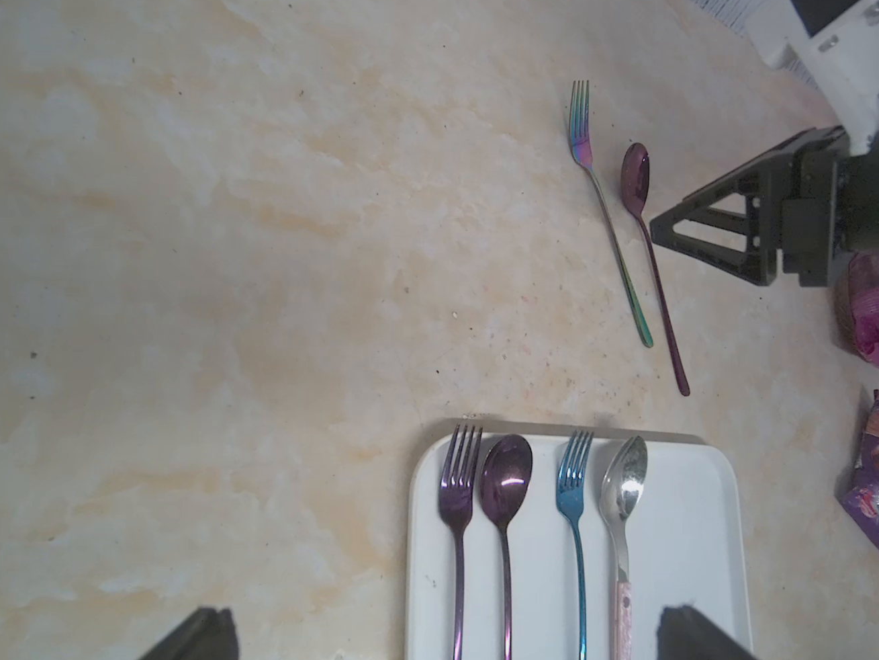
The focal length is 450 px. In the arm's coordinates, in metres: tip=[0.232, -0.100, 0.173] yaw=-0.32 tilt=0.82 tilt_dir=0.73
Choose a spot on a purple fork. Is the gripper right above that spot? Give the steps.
Purple fork: pixel (463, 447)
Going straight down, the gripper lands at: (280, 518)
Gap right in the image ≈ 0.103 m
Gap up in the image ≈ 0.033 m
Image right, in the arm's axes = (cos(yaw), sin(yaw)) = (cos(-0.32), sin(-0.32)) = (0.949, -0.315)
Image up, in the arm's axes = (-sin(yaw), cos(yaw)) = (0.315, 0.949)
Move = gap right * image right + gap up * image up = 0.103 * (0.949, -0.315) + 0.033 * (0.315, 0.949) = (0.108, -0.001) m
Target = tip + move = (0.232, -0.100) + (0.108, -0.001) = (0.340, -0.101) m
Distance to move = sqrt(0.108^2 + (-0.001)^2) = 0.108 m
Lined up (within 0.02 m)? 0.108 >= 0.02, so no
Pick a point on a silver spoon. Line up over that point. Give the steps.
Silver spoon: pixel (624, 478)
Going straight down, the gripper lands at: (280, 518)
Gap right in the image ≈ 0.231 m
Gap up in the image ≈ 0.013 m
Image right, in the arm's axes = (cos(yaw), sin(yaw)) = (cos(-0.32), sin(-0.32)) = (0.949, -0.315)
Image up, in the arm's axes = (-sin(yaw), cos(yaw)) = (0.315, 0.949)
Move = gap right * image right + gap up * image up = 0.231 * (0.949, -0.315) + 0.013 * (0.315, 0.949) = (0.223, -0.060) m
Target = tip + move = (0.232, -0.100) + (0.223, -0.060) = (0.455, -0.160) m
Distance to move = sqrt(0.223^2 + (-0.060)^2) = 0.231 m
Lined up to begin with (within 0.02 m)? 0.231 >= 0.02, so no
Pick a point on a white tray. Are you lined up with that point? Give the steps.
White tray: pixel (682, 526)
Going straight down, the gripper lands at: (280, 518)
Gap right in the image ≈ 0.308 m
Gap up in the image ≈ -0.023 m
Image right, in the arm's axes = (cos(yaw), sin(yaw)) = (cos(-0.32), sin(-0.32)) = (0.949, -0.315)
Image up, in the arm's axes = (-sin(yaw), cos(yaw)) = (0.315, 0.949)
Move = gap right * image right + gap up * image up = 0.308 * (0.949, -0.315) + (-0.023) * (0.315, 0.949) = (0.285, -0.119) m
Target = tip + move = (0.232, -0.100) + (0.285, -0.119) = (0.517, -0.219) m
Distance to move = sqrt(0.285^2 + (-0.119)^2) = 0.309 m
Lined up (within 0.02 m)? 0.309 >= 0.02, so no
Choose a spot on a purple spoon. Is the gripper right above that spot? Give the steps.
Purple spoon: pixel (507, 464)
Going straight down, the gripper lands at: (280, 518)
Gap right in the image ≈ 0.127 m
Gap up in the image ≈ 0.023 m
Image right, in the arm's axes = (cos(yaw), sin(yaw)) = (cos(-0.32), sin(-0.32)) = (0.949, -0.315)
Image up, in the arm's axes = (-sin(yaw), cos(yaw)) = (0.315, 0.949)
Move = gap right * image right + gap up * image up = 0.127 * (0.949, -0.315) + 0.023 * (0.315, 0.949) = (0.128, -0.018) m
Target = tip + move = (0.232, -0.100) + (0.128, -0.018) = (0.360, -0.118) m
Distance to move = sqrt(0.128^2 + (-0.018)^2) = 0.129 m
Lined up (within 0.02 m)? 0.129 >= 0.02, so no
